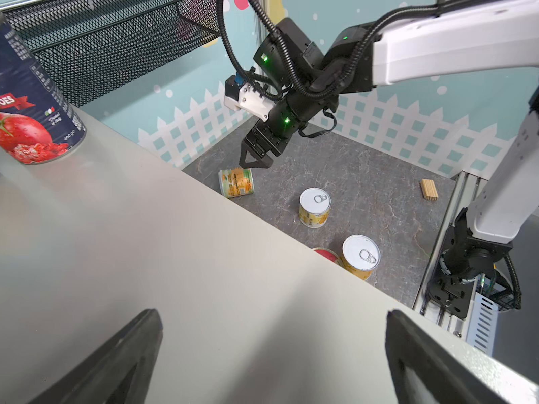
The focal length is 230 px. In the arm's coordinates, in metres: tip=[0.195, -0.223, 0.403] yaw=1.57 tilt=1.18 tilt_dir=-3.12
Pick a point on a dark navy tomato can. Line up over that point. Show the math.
Dark navy tomato can: pixel (22, 87)
Going straight down, the gripper lands at: (273, 347)
Gap right in the picture ≈ -0.217 m
Gap up in the picture ≈ 0.179 m
Picture right, in the arm's axes = (cos(yaw), sin(yaw)) = (cos(1.57), sin(1.57)) = (0.001, 1.000)
Picture up, in the arm's axes = (-sin(yaw), cos(yaw)) = (-1.000, 0.001)
Move = gap right · picture right + gap up · picture up = -0.217 · (0.001, 1.000) + 0.179 · (-1.000, 0.001) = (-0.179, -0.217) m
Target = tip + move = (0.195, -0.223) + (-0.179, -0.217) = (0.016, -0.440) m
Distance to move = √((-0.179)² + (-0.217)²) = 0.281 m
Already lined up (within 0.02 m)? 0.281 ≥ 0.02, so no
